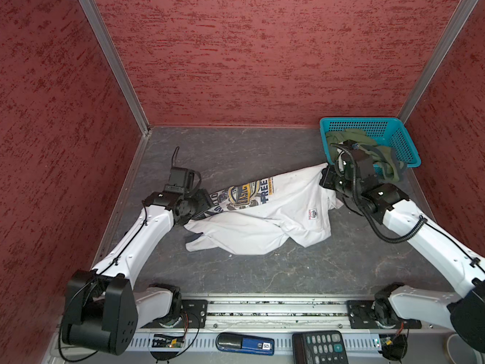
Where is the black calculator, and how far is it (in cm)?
(313, 346), 68.8 cm
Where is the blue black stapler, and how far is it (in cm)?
(258, 344), 67.5 cm
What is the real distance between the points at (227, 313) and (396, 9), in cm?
109.1
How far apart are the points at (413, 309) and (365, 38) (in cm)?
83.3
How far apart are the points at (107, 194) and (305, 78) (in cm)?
88.6
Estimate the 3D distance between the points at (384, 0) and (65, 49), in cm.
98.3
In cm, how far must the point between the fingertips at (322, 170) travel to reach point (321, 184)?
10.9
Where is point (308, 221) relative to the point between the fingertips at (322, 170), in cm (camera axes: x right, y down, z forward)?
-4.2, 16.4, 1.4
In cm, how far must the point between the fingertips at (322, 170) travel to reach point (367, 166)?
23.4
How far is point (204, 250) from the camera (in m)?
0.868
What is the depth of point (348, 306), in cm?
76.3
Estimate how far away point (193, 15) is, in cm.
87.4
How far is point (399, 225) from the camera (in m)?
0.533
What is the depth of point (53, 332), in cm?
72.0
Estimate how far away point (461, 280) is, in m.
0.428
